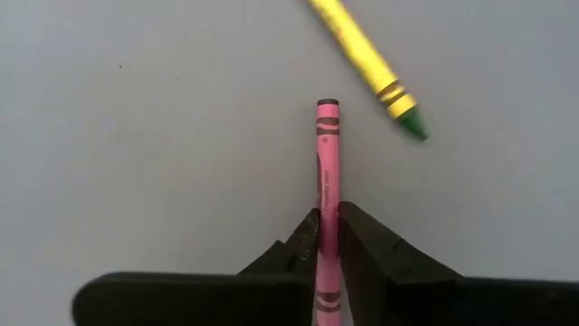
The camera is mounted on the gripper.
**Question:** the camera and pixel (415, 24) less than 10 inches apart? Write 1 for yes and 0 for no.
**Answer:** 1

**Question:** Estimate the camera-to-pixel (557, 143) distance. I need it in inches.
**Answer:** 3.8 inches

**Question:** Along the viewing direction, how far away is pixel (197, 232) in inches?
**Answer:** 4.2 inches

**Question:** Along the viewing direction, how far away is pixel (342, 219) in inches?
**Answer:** 3.5 inches

